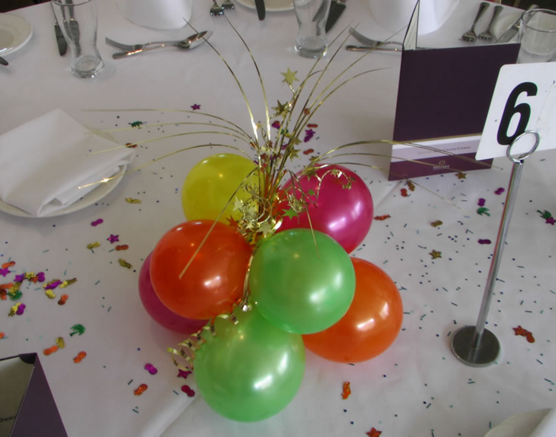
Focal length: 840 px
### How far does the camera sit from point (x=338, y=353)? Measure in centimetres.
approximately 82.7 centimeters

### Depth order question: does the silver cutlery at (x=157, y=45) come after the pink balloon at (x=334, y=205) going away from the camera? True or false?
true

### What's the camera's distance to the purple card on table at (x=444, y=107)? Measure in centimetres.
approximately 96.2 centimeters

### Depth estimate for the orange balloon at (x=362, y=319), please. Measure in centimetres.
approximately 81.4 centimeters

### Which has the larger depth value, point (x=448, y=310) or point (x=432, y=20)?
point (x=432, y=20)

### Please determine how far apart the pink balloon at (x=334, y=205) and the silver cutlery at (x=157, y=45) are. Measure in centimetres.
approximately 56.1 centimeters

